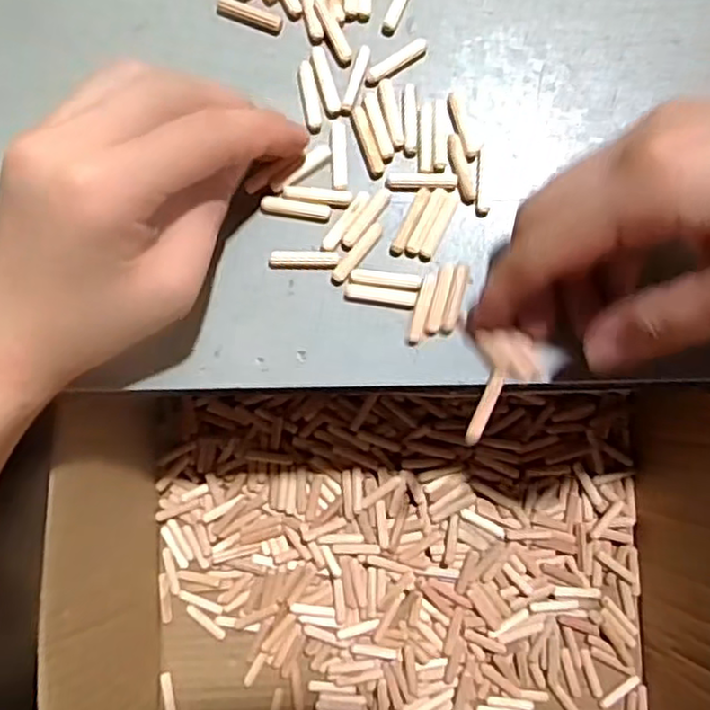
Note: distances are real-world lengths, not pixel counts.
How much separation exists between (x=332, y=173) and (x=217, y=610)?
0.939 ft

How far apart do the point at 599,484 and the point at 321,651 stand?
0.202 meters

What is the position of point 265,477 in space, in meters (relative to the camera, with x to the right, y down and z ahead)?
(-0.056, 0.077, 0.435)

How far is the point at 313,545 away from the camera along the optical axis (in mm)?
427

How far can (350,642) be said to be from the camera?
1.400 feet

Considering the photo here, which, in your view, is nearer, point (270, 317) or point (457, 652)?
point (270, 317)

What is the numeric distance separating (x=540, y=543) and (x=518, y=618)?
0.048 metres

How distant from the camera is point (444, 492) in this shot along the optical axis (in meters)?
0.425

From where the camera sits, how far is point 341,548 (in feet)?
1.399

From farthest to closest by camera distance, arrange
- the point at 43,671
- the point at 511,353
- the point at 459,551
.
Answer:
the point at 459,551
the point at 43,671
the point at 511,353

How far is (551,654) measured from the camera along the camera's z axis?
1.430 feet

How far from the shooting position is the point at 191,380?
29.9cm

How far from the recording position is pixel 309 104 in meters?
0.302

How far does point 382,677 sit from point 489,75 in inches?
13.61

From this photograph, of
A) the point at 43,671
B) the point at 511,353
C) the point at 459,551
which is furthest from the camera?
the point at 459,551

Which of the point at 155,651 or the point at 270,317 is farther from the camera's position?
the point at 155,651

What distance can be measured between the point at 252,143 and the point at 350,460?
22.4 centimetres

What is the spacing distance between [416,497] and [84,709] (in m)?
0.210

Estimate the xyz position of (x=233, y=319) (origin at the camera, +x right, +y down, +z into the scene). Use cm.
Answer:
(-5.3, -1.5, 30.1)

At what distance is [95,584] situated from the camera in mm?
373

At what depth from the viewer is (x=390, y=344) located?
0.299 meters

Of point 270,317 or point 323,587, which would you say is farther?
point 323,587

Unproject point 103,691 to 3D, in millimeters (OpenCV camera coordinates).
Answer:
(-134, 179, 370)
